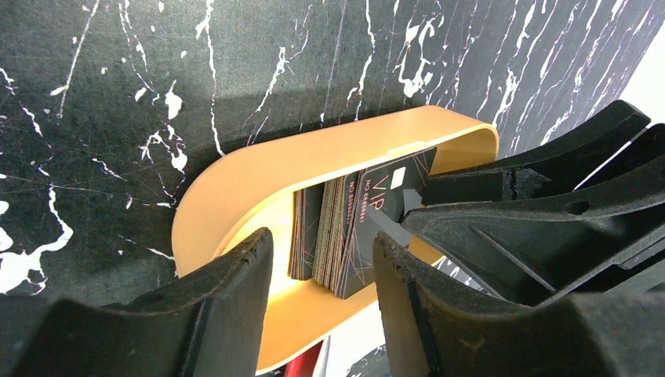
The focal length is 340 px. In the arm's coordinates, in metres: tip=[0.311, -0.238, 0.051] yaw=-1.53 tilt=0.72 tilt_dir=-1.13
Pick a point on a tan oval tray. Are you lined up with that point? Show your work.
Tan oval tray: at (238, 196)
Where the gripper would land if it went straight down: (289, 205)
Offset right in the picture ~ -0.034 m
Offset up in the picture ~ 0.033 m
Picture right, in the arm's axes = (cos(yaw), sin(yaw)) = (cos(-1.53), sin(-1.53)) = (0.041, -0.999)
Picture up, in the arm's axes = (-sin(yaw), cos(yaw)) = (0.999, 0.041)
Move = offset right * picture right + offset up * picture up = -0.034 * (0.041, -0.999) + 0.033 * (0.999, 0.041) = (0.032, 0.035) m
Goal = tip + move = (0.311, -0.238) + (0.032, 0.035) = (0.343, -0.203) m
Length of the move = sqrt(0.032**2 + 0.035**2) = 0.047 m
Lined up (within 0.02 m)? 0.047 >= 0.02, so no
